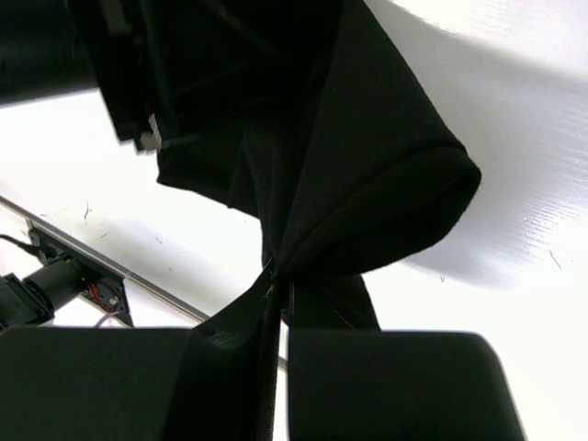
Where in the image can you see the table?
(524, 231)

Along the viewing direction, how far away is the spot at (12, 152)? Reply in plain English.
Looks like 47.6 centimeters.

